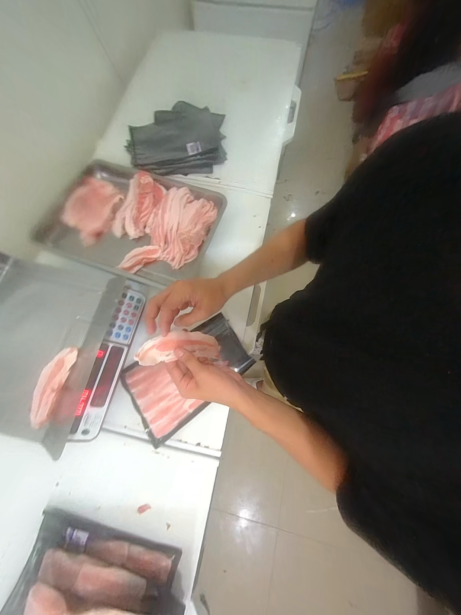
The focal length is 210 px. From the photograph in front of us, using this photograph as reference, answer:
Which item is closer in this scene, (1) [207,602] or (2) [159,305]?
(2) [159,305]

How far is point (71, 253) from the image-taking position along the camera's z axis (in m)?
0.606

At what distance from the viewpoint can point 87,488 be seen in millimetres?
474

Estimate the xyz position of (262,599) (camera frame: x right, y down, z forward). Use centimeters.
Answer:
(19.3, 175.3, 128.7)

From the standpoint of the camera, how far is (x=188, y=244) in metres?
0.606

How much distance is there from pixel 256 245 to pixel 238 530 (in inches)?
67.33

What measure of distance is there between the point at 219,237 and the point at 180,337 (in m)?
0.363

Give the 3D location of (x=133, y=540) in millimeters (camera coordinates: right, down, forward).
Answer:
(-200, 479, 441)

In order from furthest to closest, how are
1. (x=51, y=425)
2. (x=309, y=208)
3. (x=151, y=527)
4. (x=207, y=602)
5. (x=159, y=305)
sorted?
(x=309, y=208) → (x=207, y=602) → (x=151, y=527) → (x=51, y=425) → (x=159, y=305)

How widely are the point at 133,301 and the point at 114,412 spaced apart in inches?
10.55

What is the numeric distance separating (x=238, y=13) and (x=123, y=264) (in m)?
1.548

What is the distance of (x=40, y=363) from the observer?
0.453 meters

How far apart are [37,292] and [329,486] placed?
0.693 metres

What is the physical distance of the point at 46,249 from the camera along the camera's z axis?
60.6 cm

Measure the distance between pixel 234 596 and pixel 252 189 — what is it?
213.2 cm

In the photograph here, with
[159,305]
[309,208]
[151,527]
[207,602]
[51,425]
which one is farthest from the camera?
[309,208]

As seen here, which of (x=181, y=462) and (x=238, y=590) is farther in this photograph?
(x=238, y=590)

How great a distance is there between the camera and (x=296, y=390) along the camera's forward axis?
0.500 metres

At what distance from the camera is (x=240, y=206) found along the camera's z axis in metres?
0.663

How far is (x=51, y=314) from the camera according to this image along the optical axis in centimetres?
48.2

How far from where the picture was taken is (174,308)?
340 millimetres

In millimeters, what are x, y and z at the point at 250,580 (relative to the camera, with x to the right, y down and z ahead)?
(119, 1625, 1278)

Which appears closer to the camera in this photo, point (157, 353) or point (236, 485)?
point (157, 353)
